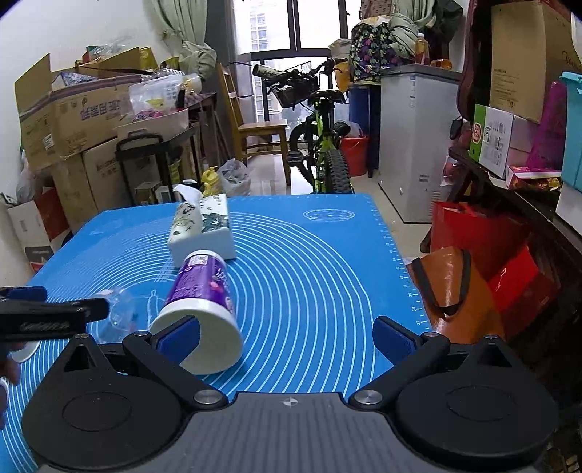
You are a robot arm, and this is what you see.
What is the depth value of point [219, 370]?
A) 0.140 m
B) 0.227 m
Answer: B
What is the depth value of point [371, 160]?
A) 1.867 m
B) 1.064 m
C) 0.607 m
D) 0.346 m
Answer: A
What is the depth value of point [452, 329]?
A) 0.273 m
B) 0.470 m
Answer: B
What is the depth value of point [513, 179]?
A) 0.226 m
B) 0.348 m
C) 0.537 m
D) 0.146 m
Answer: C
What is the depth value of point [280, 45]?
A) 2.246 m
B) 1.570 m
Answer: A
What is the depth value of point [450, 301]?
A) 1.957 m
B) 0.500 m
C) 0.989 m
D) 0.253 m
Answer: B
